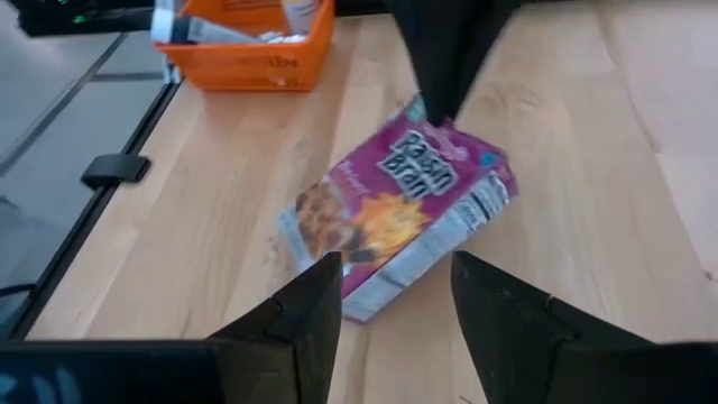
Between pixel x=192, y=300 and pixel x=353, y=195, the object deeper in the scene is pixel x=192, y=300.
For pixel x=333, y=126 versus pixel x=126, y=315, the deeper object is pixel x=333, y=126.
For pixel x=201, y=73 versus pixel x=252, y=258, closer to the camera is pixel x=252, y=258.
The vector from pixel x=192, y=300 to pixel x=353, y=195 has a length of 5 in.
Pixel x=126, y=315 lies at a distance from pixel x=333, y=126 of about 8 in.
